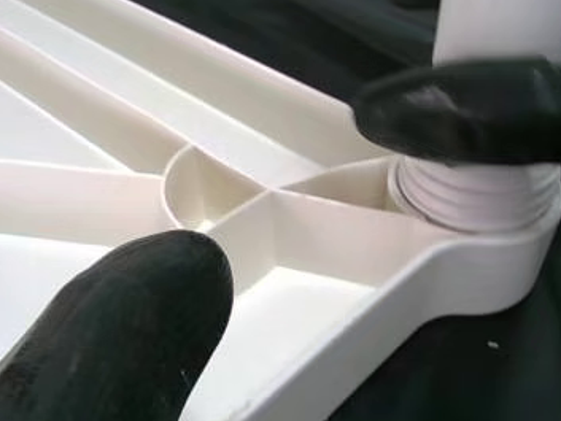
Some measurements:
- measured distance the spot at (472,326) to the spot at (11,3) (millimetres): 294
- the spot at (340,397) distance from the spot at (104,102) (millimetres): 144
- sensor-to-spot at (38,204) distance (millimetres): 212
- the spot at (11,3) distance from lens (millimetres): 357
- the spot at (472,326) distance from viewpoint (millimetres): 195
- greater camera distance (the spot at (340,397), the spot at (202,305)): spot at (340,397)
